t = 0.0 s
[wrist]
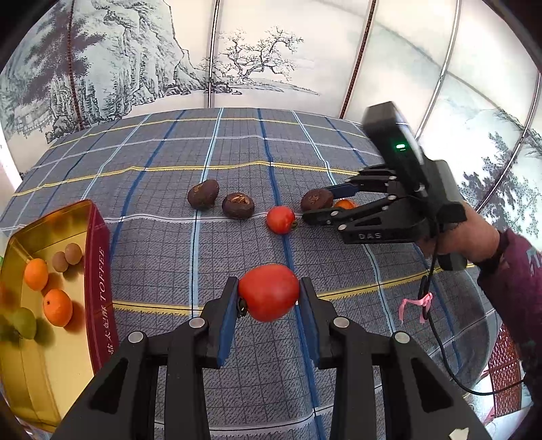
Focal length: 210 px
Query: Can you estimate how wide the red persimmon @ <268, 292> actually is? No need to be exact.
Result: 3 cm
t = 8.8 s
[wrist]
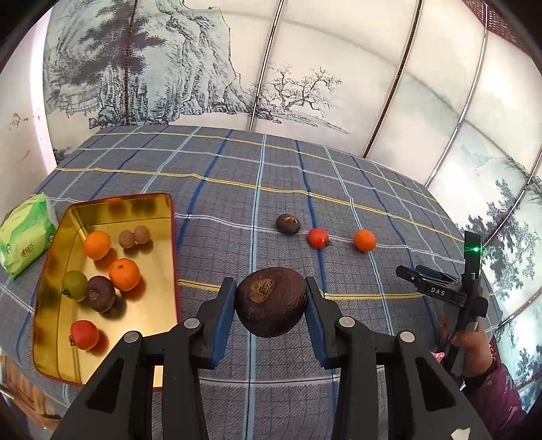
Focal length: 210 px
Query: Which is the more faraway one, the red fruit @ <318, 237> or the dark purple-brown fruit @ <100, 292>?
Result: The red fruit
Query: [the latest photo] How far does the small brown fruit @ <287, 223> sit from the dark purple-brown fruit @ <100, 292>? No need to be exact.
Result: 27 cm
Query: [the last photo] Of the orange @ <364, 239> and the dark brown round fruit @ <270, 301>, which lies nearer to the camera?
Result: The dark brown round fruit
